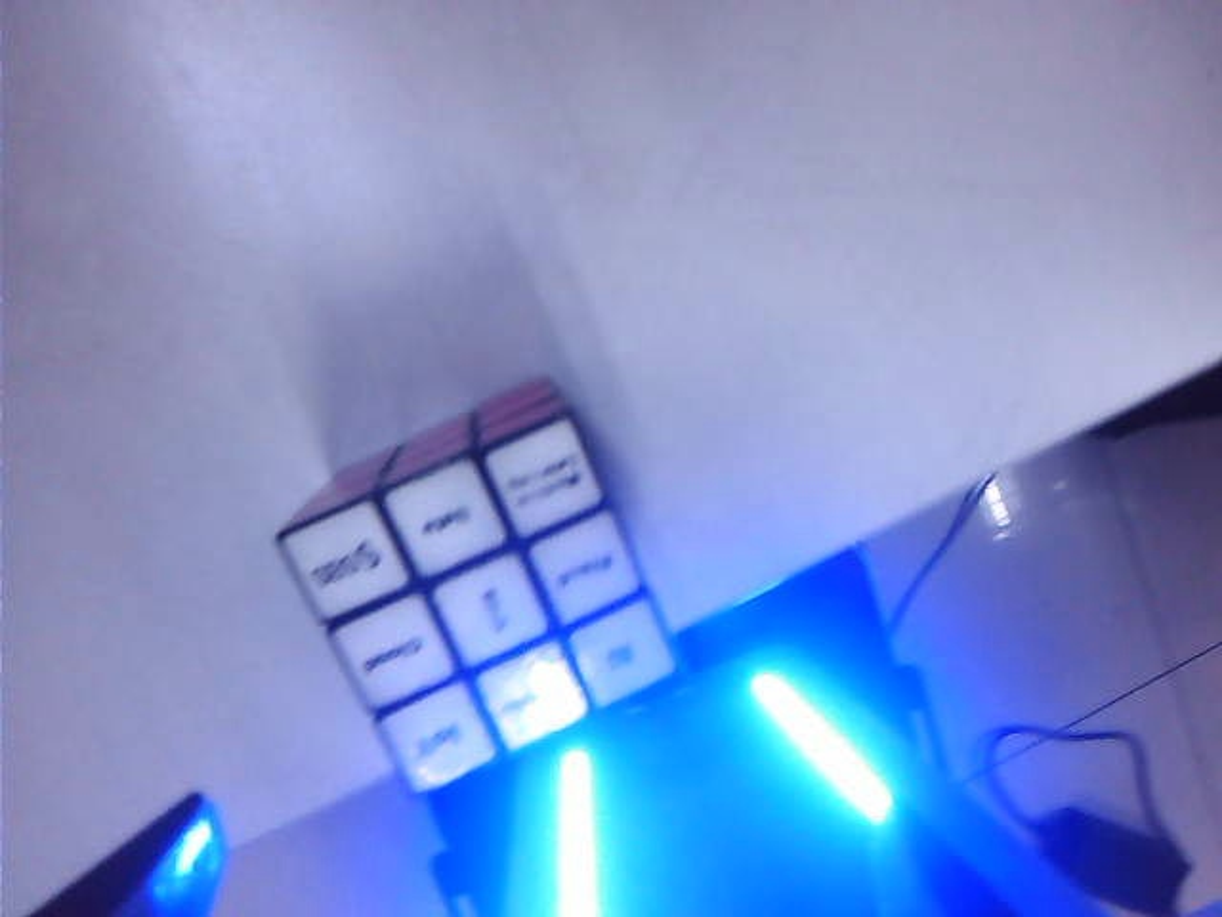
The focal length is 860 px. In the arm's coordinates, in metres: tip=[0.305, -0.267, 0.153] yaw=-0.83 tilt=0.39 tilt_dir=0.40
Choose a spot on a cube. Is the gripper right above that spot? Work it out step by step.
Cube: at (396, 654)
Spot straight below the gripper: (526, 608)
Error right in the picture ≈ -0.024 m
Error up in the picture ≈ -0.009 m
Picture right, in the arm's axes = (cos(yaw), sin(yaw)) = (cos(-0.83), sin(-0.83)) = (0.675, -0.738)
Picture up, in the arm's axes = (-sin(yaw), cos(yaw)) = (0.738, 0.675)
Move = error right × picture right + error up × picture up = -0.024 × (0.675, -0.738) + (-0.009) × (0.738, 0.675) = (-0.023, 0.012) m
Goal = tip + move = (0.305, -0.267) + (-0.023, 0.012) = (0.282, -0.255) m
Length of the move = √((-0.023)² + 0.012²) = 0.026 m
Lined up (within 0.02 m)? 0.026 ≥ 0.02, so no
